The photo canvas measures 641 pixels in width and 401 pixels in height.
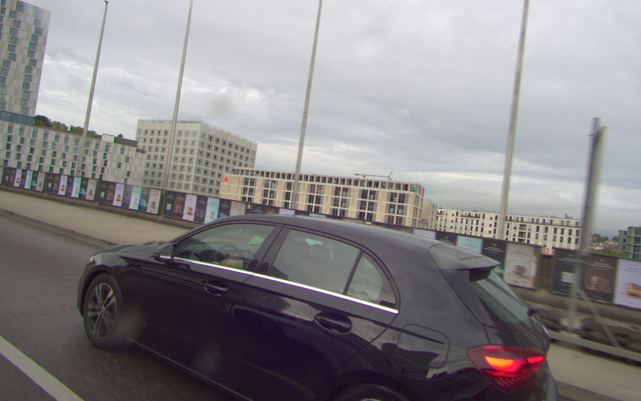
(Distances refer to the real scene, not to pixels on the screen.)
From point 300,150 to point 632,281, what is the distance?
8366mm

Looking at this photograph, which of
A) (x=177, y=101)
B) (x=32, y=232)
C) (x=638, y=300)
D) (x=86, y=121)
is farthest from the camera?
(x=86, y=121)

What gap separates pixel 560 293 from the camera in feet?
23.8

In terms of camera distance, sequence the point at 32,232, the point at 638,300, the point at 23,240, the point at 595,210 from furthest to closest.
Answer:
the point at 32,232 > the point at 23,240 > the point at 638,300 > the point at 595,210

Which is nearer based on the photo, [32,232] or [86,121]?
[32,232]

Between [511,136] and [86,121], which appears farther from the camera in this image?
[86,121]

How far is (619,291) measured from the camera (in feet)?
22.3

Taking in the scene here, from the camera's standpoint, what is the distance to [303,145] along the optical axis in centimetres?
1111

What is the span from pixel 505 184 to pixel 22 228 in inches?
483

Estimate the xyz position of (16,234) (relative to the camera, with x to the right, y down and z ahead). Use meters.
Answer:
(-7.20, 0.78, 8.76)

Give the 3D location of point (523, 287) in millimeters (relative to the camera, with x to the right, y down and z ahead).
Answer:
(4293, 1771, 7546)

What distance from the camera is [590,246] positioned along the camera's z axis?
4.36m

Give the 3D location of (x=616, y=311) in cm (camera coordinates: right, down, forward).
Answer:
(570, 204, 682)

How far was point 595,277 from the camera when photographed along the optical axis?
6999 mm

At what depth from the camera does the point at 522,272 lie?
760 cm

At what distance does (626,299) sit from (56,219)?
14335 millimetres

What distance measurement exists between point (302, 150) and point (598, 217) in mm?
8027

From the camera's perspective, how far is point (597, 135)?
4.86m

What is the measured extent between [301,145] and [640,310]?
8.71m

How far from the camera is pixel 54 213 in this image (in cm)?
1248

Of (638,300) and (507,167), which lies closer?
(638,300)

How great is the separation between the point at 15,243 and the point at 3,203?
8.34 m

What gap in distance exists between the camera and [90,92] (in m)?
16.6
